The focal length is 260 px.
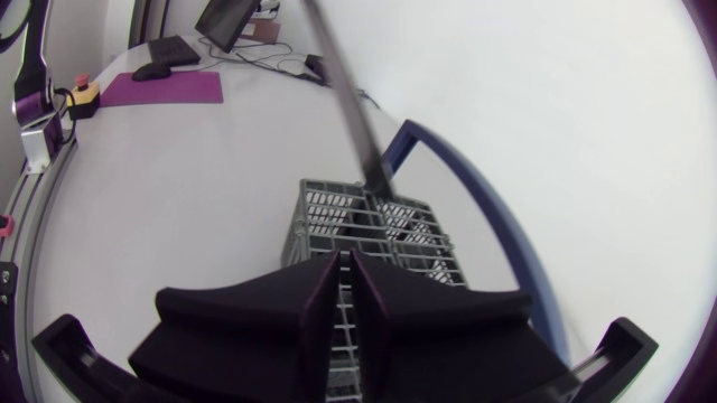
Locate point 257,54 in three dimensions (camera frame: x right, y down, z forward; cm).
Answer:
(-41.4, -61.2, 99.0)

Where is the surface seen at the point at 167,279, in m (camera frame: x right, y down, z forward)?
(-0.195, 0.098, 0.211)

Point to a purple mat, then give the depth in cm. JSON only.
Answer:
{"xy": [157, 87], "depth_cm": 48.4}

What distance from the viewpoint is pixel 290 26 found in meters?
1.637

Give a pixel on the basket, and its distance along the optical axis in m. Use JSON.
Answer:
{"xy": [370, 224], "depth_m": 0.222}

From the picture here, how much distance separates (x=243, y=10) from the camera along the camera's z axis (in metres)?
0.647

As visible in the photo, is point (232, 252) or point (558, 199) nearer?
point (232, 252)

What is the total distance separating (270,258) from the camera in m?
0.292

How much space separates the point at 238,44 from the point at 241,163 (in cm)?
103.0

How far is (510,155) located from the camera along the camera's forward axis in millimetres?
547

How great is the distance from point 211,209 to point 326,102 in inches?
22.26

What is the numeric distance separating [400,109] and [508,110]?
1.283 feet

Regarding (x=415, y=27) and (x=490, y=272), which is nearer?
(x=490, y=272)

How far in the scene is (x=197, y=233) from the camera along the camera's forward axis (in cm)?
27.2

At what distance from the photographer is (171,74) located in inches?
22.32

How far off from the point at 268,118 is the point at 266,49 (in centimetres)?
80.0

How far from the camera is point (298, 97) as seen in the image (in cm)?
71.8

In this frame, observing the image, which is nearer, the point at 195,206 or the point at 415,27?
the point at 195,206

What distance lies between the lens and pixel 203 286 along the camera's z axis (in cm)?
22.7
